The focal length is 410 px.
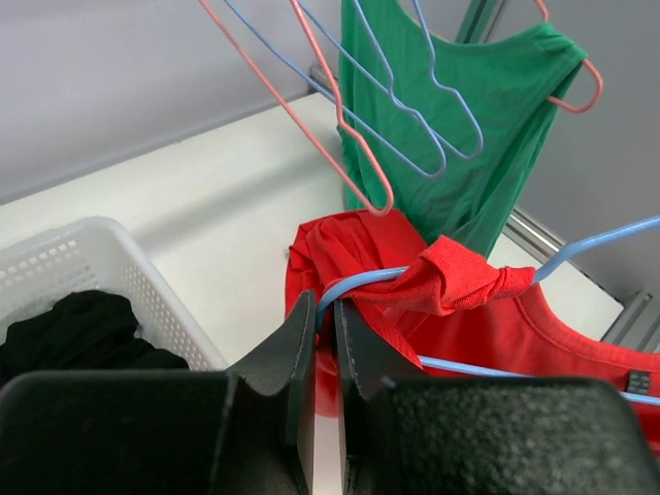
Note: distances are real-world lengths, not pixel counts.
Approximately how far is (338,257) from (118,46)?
0.438 m

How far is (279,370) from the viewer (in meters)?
0.078

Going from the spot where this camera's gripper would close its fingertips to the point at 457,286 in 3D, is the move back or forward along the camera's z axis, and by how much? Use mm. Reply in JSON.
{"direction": "back", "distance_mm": 25}

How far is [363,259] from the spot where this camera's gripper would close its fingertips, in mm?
387

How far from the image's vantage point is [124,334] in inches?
15.66

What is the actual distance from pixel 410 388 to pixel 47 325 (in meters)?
0.415

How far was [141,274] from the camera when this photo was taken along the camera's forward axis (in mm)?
449

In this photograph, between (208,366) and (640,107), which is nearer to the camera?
(208,366)

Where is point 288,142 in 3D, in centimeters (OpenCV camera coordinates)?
(-8.3, -20.9, 76.0)

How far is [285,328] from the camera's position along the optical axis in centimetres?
10.4

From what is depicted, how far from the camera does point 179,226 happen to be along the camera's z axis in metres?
0.613

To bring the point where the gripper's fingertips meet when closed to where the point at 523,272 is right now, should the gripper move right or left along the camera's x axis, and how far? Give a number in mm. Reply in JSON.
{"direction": "right", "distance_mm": 66}

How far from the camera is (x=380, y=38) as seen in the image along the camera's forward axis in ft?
1.756

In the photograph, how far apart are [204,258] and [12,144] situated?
1.034ft

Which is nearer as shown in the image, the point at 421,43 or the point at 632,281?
the point at 421,43

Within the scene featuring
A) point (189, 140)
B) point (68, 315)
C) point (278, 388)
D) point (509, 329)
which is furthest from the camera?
point (189, 140)

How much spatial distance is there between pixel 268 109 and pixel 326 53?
17.8cm

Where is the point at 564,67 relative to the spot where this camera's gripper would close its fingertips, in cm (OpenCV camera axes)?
(20.1, -17.7, 19.4)

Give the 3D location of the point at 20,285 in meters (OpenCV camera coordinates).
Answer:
(-0.352, 0.035, 0.450)

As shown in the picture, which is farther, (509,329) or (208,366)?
(208,366)

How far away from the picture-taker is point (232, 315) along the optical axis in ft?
1.784

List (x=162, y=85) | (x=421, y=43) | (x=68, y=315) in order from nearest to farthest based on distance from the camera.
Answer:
(x=68, y=315)
(x=421, y=43)
(x=162, y=85)

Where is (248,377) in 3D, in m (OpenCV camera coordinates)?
(-0.015, 0.022, 0.073)

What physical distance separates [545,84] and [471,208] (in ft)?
0.542

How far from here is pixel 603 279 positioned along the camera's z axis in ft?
2.344

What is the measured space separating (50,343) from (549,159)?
737mm

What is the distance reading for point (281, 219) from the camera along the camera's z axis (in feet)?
2.136
